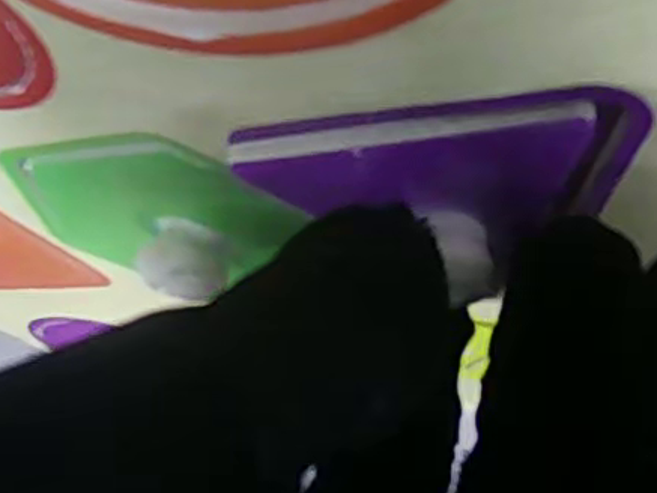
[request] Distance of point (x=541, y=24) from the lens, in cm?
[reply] 7.7 centimeters.
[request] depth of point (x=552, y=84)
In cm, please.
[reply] 8.4 centimeters.
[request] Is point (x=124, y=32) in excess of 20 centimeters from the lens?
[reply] No.
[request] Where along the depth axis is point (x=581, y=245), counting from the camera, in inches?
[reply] 4.0 inches.
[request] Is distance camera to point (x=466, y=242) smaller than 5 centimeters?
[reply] No.
